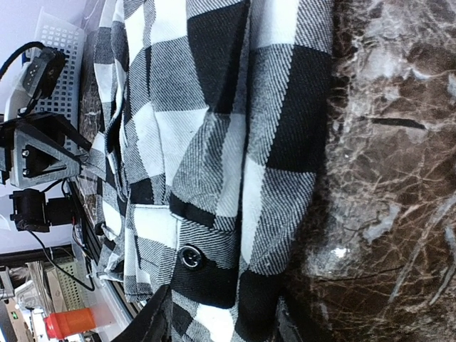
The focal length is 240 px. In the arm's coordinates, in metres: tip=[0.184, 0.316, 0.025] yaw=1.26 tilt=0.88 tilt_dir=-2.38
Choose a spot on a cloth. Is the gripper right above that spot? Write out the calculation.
Cloth: at (208, 152)
Going straight down, the gripper lands at: (222, 295)
Gap right in the picture ≈ 0.004 m
Gap up in the picture ≈ 0.059 m
Picture right, in the arm's axes = (cos(yaw), sin(yaw)) = (cos(1.26), sin(1.26)) = (0.306, 0.952)
Picture up, in the arm's axes = (-sin(yaw), cos(yaw)) = (-0.952, 0.306)
Move = gap right * picture right + gap up * picture up = 0.004 * (0.306, 0.952) + 0.059 * (-0.952, 0.306) = (-0.055, 0.022) m
Goal = tip + move = (0.184, 0.316) + (-0.055, 0.022) = (0.129, 0.338) m
Distance to move = sqrt((-0.055)^2 + 0.022^2) = 0.059 m
Lined up (within 0.02 m)? 0.059 >= 0.02, so no
